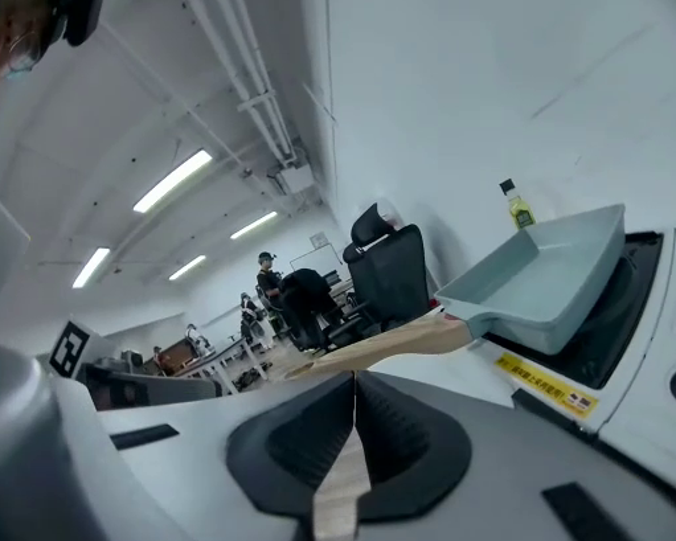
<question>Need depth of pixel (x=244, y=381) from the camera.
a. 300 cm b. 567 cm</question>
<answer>a</answer>
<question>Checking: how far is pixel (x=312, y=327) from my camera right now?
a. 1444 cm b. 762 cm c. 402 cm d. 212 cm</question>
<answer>d</answer>
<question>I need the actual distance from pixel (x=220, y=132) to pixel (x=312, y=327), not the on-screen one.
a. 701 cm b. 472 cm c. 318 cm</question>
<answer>c</answer>
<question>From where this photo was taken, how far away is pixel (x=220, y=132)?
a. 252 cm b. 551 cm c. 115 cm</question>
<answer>a</answer>
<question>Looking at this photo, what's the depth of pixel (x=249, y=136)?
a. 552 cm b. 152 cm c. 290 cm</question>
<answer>c</answer>
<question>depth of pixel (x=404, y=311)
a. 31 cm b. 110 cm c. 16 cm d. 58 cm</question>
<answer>b</answer>
